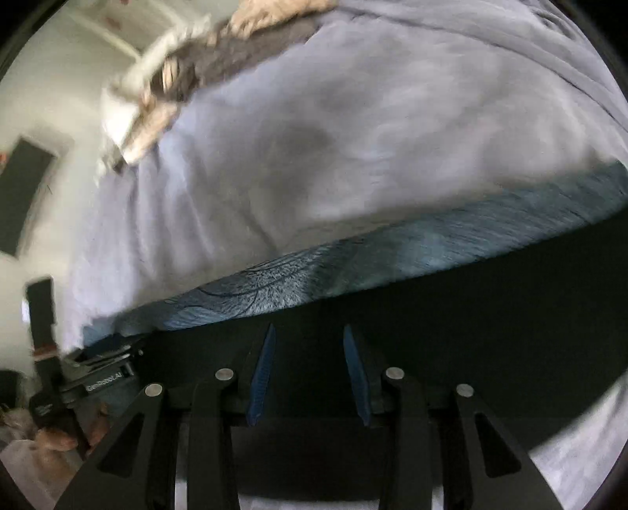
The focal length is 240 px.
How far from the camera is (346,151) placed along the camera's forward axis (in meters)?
0.18

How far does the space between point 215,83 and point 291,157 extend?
0.33m

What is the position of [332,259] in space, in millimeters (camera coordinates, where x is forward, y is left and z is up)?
(167, -16, 3)

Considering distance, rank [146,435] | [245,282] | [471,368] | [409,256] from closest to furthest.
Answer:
[146,435] → [471,368] → [409,256] → [245,282]

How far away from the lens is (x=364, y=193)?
0.547 ft

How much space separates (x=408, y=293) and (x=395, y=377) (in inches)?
3.02

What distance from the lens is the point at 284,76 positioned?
25.0cm

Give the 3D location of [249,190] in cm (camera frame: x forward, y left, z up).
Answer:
(21.0, 5.5, 6.7)

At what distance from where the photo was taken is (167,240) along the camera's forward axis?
0.819 feet

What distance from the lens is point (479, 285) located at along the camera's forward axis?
0.402ft

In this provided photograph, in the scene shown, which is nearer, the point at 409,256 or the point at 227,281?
the point at 409,256

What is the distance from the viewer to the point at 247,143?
230 millimetres

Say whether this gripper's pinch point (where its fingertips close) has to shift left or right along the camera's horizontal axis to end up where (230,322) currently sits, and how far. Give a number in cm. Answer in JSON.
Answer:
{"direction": "left", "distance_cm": 6.7}

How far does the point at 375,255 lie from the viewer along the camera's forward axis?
0.16 m

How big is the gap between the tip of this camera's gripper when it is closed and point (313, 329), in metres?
0.03

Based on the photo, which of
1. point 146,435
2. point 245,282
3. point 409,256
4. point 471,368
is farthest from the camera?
point 245,282

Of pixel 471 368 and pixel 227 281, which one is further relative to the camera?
pixel 227 281

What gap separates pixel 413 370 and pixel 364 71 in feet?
0.92

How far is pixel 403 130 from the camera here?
0.534 feet

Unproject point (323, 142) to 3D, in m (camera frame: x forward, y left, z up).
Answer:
(0.190, -0.012, 0.104)

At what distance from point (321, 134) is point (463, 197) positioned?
0.430ft

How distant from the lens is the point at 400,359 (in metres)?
0.13

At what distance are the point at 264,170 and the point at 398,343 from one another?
7.11 inches

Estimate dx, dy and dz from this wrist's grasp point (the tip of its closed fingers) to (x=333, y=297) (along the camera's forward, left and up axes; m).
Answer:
(0.033, -0.015, 0.014)

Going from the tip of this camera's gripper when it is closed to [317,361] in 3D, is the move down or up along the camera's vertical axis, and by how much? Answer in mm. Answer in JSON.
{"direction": "down", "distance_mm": 28}

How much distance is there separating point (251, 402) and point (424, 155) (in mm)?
184

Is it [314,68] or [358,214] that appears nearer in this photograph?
[358,214]
